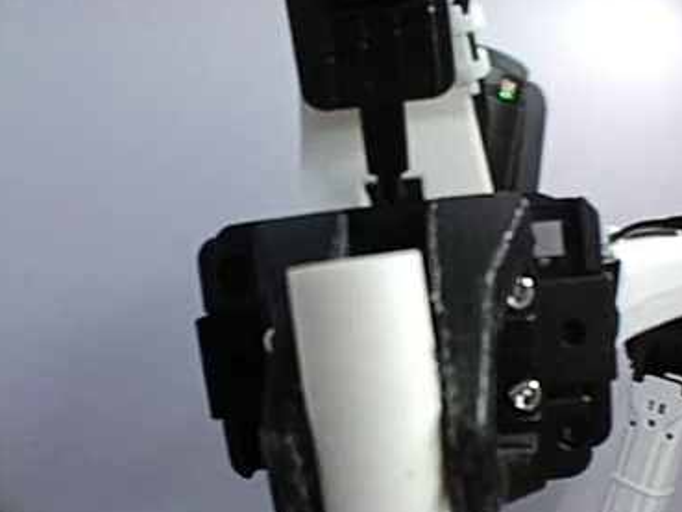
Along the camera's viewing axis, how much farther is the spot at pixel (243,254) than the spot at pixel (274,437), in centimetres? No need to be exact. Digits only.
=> 7
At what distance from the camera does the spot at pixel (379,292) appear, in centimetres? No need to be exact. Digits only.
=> 6
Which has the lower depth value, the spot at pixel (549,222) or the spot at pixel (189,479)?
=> spot at pixel (549,222)
